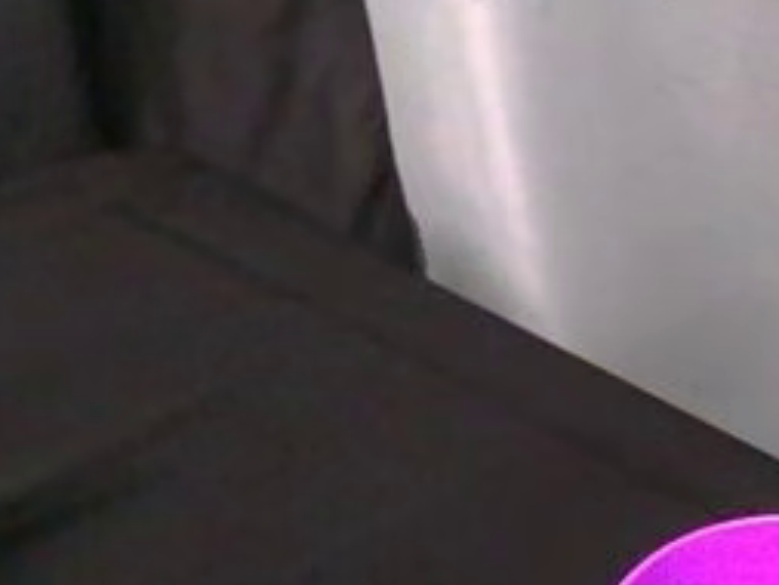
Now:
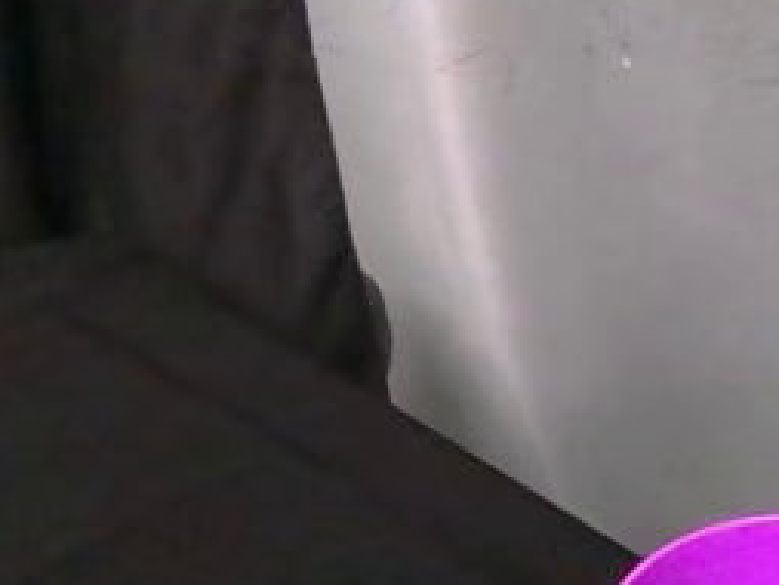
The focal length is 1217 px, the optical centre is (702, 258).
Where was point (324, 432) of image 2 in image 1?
[393, 318]
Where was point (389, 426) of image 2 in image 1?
[453, 308]
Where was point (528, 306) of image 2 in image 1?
[559, 230]
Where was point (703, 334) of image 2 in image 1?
[735, 250]
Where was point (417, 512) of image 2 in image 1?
[488, 385]
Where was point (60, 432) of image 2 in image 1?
[139, 319]
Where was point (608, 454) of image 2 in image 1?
[636, 374]
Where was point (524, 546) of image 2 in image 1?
[592, 414]
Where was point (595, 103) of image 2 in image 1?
[632, 25]
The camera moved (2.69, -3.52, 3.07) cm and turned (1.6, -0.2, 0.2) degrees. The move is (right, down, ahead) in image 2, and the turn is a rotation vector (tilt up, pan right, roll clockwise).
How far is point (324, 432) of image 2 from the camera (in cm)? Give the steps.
Match in image 1: (393, 318)
Lens distortion: small
Without the rotation = (393, 318) rotated by (-1.6, 0.2, -0.2) degrees = (397, 353)
Parallax in y = 353 - 432 = -79 px
Pixels from centre = 353 - 258 = 95 px
Depth = (focal length * move down - pixels from centre * move ahead) / parallax = (1217 * (-3.52) - 95 * 3.07) / (-79) = (-4283.84 - 291.65) / (-79) = -4575.49 / (-79) = 57.9 cm
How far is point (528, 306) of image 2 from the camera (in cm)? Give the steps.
Match in image 1: (559, 230)
Lens distortion: small
Without the rotation = (559, 230) rotated by (-1.6, 0.2, -0.2) degrees = (563, 264)
Parallax in y = 264 - 306 = -42 px
Pixels from centre = 264 - 258 = 6 px
Depth = (focal length * move down - pixels from centre * move ahead) / parallax = (1217 * (-3.52) - 6 * 3.07) / (-42) = (-4283.84 - 18.42) / (-42) = -4302.26 / (-42) = 102.4 cm
